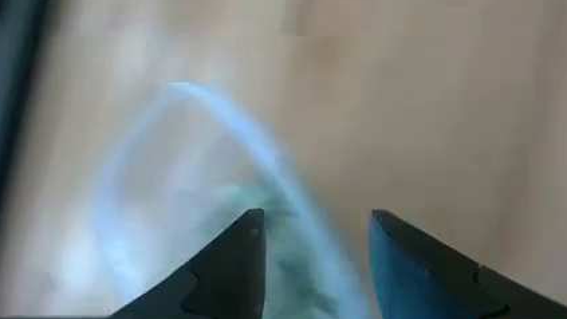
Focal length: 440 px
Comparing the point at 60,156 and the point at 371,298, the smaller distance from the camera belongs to the point at 371,298.
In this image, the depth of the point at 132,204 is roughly 26.8 cm.
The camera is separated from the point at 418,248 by 8.3 cm.
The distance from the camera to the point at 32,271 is 32.3 cm.
